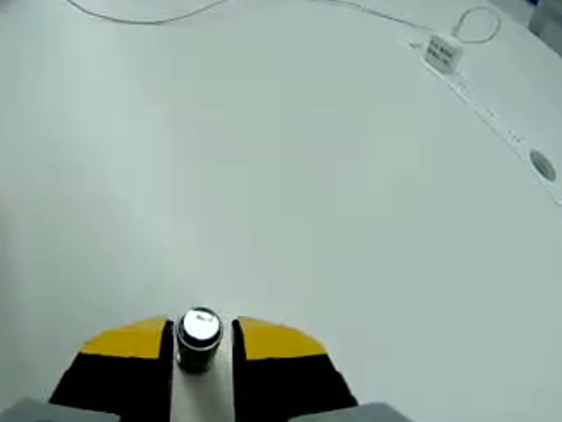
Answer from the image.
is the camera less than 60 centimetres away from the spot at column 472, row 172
Yep.
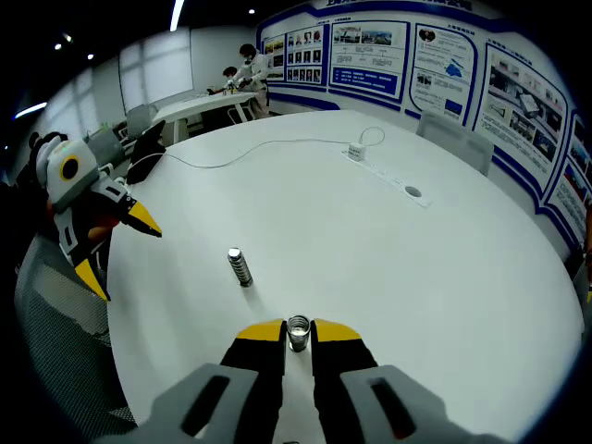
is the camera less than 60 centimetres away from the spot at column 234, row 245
Yep.
